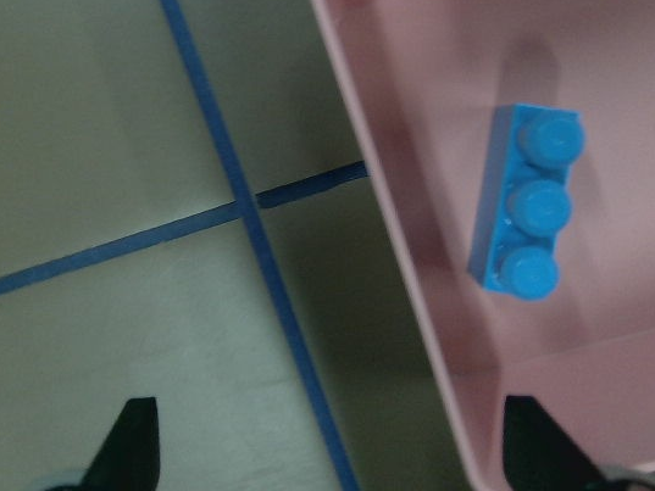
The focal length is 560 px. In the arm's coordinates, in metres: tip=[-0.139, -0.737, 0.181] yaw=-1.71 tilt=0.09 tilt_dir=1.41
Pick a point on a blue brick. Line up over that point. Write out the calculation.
Blue brick: at (534, 146)
Spot straight below the gripper: (336, 265)
Gap right in the picture ~ 0.100 m
Gap up in the picture ~ 0.070 m
Picture right, in the arm's axes = (cos(yaw), sin(yaw)) = (cos(-1.71), sin(-1.71)) = (-0.139, -0.990)
Picture up, in the arm's axes = (-sin(yaw), cos(yaw)) = (0.990, -0.139)
Move = gap right * picture right + gap up * picture up = 0.100 * (-0.139, -0.990) + 0.070 * (0.990, -0.139) = (0.055, -0.109) m
New position = tip + move = (-0.139, -0.737) + (0.055, -0.109) = (-0.084, -0.846) m
Distance to move = sqrt(0.055**2 + (-0.109)**2) = 0.122 m
Lined up to begin with (within 0.02 m)? 0.122 >= 0.02, so no
